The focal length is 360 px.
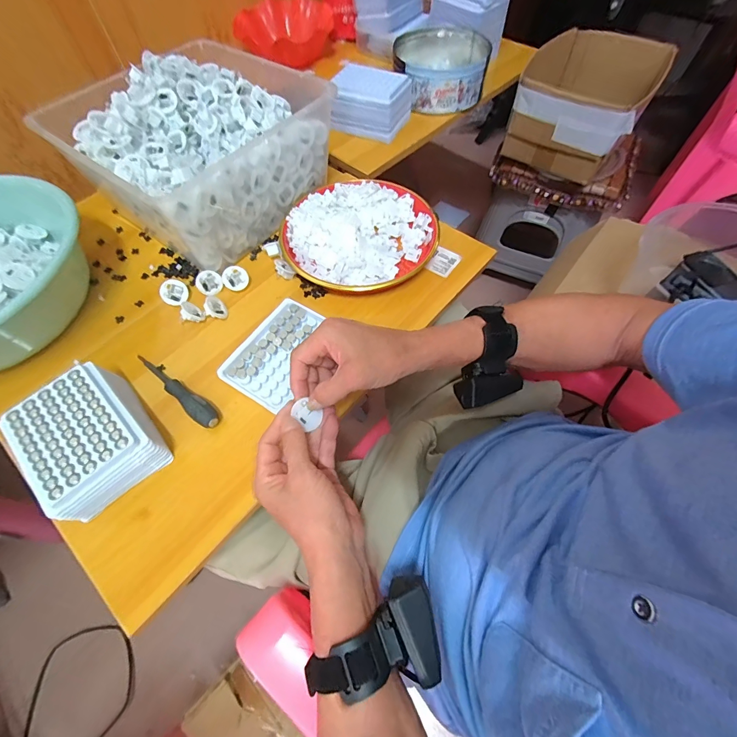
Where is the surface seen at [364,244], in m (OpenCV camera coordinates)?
(-0.005, -0.172, 0.501)

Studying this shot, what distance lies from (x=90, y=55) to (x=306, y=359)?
0.760 meters

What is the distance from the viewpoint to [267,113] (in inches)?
19.21

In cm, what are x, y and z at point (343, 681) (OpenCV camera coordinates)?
(-1.7, 21.4, 24.7)

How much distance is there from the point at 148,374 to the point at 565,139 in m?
0.822

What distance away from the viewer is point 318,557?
28.3 centimetres

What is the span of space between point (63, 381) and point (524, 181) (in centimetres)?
88.8

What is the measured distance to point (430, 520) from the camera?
1.113 feet

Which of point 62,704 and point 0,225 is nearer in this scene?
point 0,225

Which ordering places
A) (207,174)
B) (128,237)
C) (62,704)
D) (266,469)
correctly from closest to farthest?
(266,469), (207,174), (128,237), (62,704)

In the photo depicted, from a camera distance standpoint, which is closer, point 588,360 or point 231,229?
point 588,360

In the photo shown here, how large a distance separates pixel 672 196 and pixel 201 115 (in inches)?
43.62

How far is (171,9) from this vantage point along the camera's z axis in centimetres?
70.0

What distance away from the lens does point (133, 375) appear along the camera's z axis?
16.60 inches

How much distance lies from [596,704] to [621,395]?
0.321 meters

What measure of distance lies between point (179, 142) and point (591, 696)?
0.651 metres

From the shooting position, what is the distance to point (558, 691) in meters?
0.188

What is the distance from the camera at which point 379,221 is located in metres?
0.524

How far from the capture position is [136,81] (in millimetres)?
464

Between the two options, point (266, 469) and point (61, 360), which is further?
point (61, 360)

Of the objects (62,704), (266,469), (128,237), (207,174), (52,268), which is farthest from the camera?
(62,704)

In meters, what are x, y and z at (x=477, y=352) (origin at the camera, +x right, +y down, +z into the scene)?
(0.107, -0.015, 0.356)

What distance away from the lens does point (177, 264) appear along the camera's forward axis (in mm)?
500
